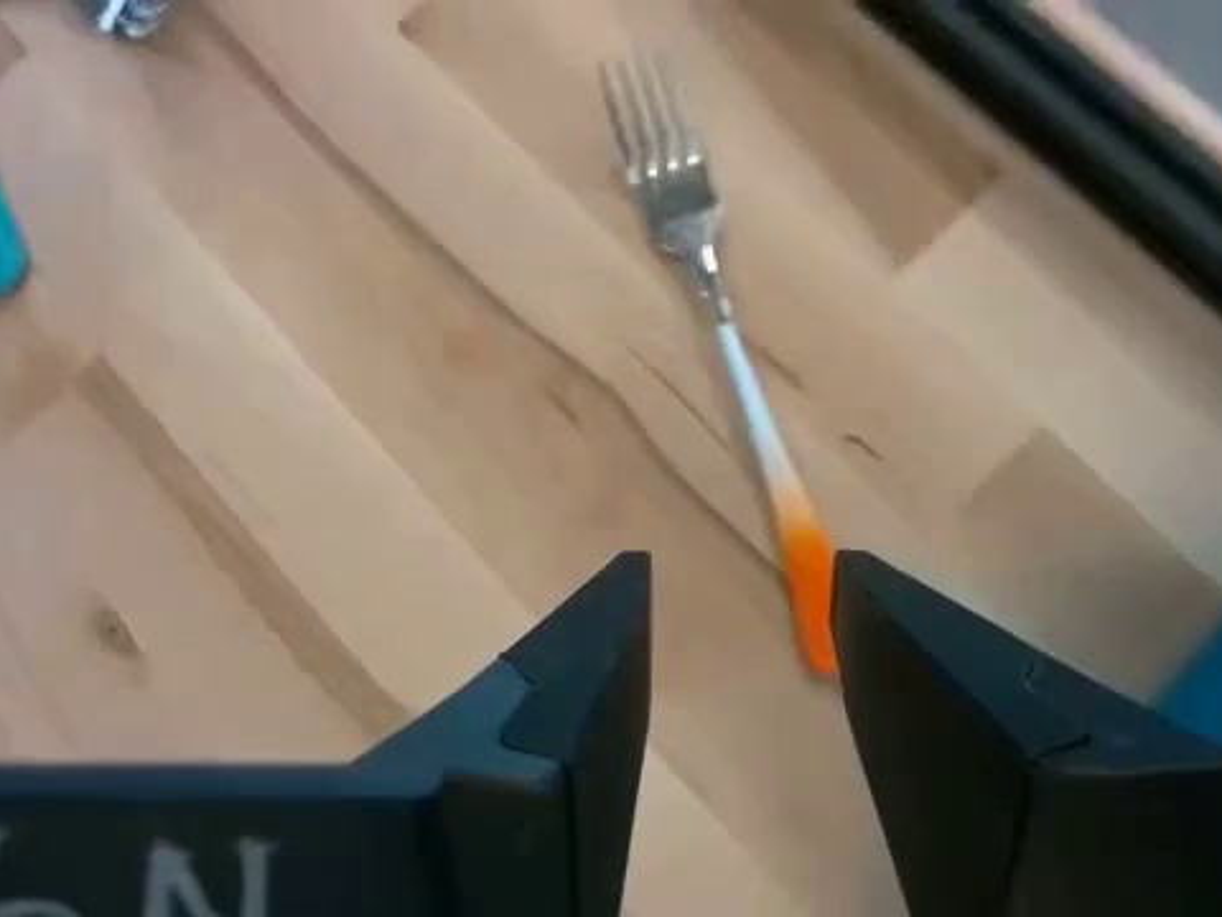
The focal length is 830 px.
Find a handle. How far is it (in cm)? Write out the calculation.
Pixel: (803, 543)
Edge pixels: (758, 377), (835, 673)
Size in the image = √((835 − 758)² + (673 − 377)²) = 306 px
True size ≈ 8.1 cm
Depth = focal length × true size ÷ size in the image = 830 × 8.1 ÷ 306 = 22.0 cm
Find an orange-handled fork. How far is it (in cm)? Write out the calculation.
Pixel: (663, 149)
Edge pixels: (630, 60), (834, 672)
Size in the image = √((834 − 630)² + (672 − 60)²) = 645 px
True size ≈ 18.3 cm
Depth = focal length × true size ÷ size in the image = 830 × 18.3 ÷ 645 = 23.5 cm
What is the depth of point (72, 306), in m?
0.252
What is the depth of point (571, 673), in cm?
7.1
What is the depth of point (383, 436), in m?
0.236
